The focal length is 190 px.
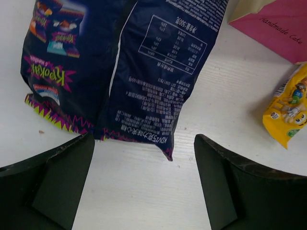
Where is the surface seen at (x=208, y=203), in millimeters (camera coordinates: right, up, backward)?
(36, -53, -114)

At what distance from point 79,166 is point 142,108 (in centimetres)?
8.3

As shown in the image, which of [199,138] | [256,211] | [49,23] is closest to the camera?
[256,211]

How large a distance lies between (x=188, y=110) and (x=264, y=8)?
0.433ft

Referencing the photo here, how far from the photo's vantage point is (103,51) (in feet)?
0.53

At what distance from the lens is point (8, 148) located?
239mm

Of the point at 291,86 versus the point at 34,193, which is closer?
the point at 34,193

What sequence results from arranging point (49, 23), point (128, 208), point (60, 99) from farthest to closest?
1. point (128, 208)
2. point (60, 99)
3. point (49, 23)

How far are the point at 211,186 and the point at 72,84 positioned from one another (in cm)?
14.1

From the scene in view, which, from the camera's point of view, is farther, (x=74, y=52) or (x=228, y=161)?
(x=74, y=52)

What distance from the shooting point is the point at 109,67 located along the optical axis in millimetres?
164

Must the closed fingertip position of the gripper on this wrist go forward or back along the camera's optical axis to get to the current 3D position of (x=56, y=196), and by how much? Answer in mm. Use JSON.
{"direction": "back", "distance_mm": 55}

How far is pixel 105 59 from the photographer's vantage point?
0.531 ft

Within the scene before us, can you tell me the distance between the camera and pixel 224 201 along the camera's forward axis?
3.53 inches

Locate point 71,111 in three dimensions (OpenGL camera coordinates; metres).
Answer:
(-0.081, 0.006, -0.195)

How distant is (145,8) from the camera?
159 millimetres

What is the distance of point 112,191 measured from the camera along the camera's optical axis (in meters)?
0.26

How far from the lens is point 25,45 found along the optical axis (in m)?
0.17

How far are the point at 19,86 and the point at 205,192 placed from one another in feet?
0.77

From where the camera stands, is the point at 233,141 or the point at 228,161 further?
the point at 233,141

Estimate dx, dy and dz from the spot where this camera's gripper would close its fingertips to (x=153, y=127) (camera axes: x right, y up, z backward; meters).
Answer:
(0.009, 0.006, -0.045)

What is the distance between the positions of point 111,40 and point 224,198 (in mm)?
142

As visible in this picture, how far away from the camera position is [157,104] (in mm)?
192

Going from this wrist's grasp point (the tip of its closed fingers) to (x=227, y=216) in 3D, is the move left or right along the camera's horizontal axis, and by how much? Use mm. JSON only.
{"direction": "right", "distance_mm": 41}

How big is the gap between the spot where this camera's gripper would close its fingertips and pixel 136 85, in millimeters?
53

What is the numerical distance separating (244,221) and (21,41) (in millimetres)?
266

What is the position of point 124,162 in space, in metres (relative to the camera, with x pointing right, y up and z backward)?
(-0.034, -0.062, -0.256)
